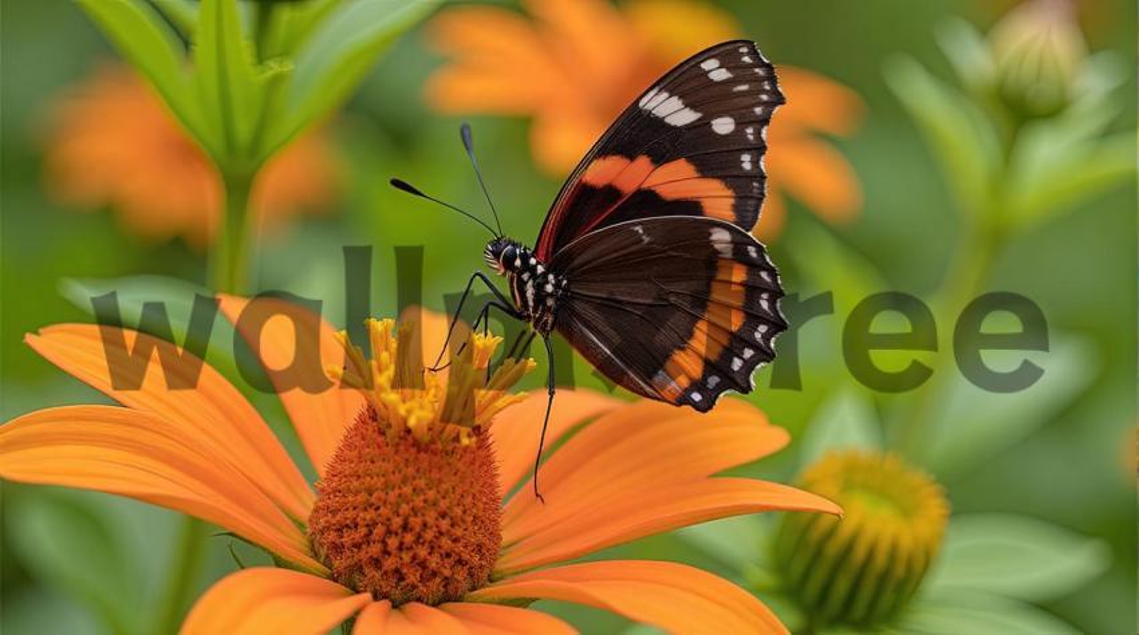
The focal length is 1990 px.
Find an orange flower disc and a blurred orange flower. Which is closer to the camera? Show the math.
Orange flower disc: pixel (408, 515), depth: about 20.2 cm
Blurred orange flower: pixel (164, 164), depth: about 36.6 cm
Comparison: 20.2 < 36.6
Answer: orange flower disc
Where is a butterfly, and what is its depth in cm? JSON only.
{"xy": [658, 237], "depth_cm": 22.9}
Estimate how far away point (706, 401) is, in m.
0.218
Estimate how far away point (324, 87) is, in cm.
21.4
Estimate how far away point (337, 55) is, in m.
0.214
